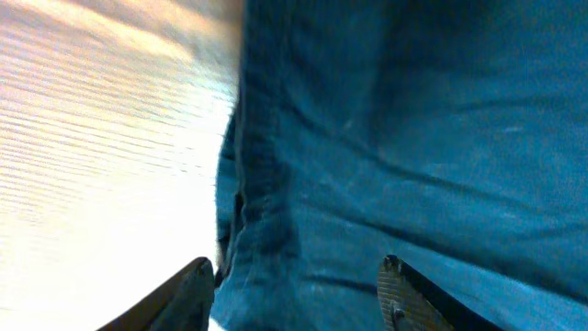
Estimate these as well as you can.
(1) What's the range from the camera to pixel (534, 82)? Round it.
Solution: 11cm
(2) Judging from the image, how far is pixel (139, 276) from pixel (534, 82)? Round it.
Solution: 21cm
(3) Are the camera and pixel (514, 109) separated by more than 25cm? Yes or no?
Solution: no
(4) pixel (190, 305) further than 4cm from cam
Yes or no?
Solution: yes
(5) From where this photo was taken, how far away is pixel (139, 276)? Round it.
Solution: 17cm
(6) Is pixel (42, 259) farther from the camera than pixel (461, 29), or is it the other way around?
Solution: pixel (42, 259)
(7) How far into the scene is pixel (80, 128), counting from the camera? Round it.
Solution: 13cm
(8) Distance from pixel (461, 29) to pixel (42, 259)? Round it.
Solution: 24cm
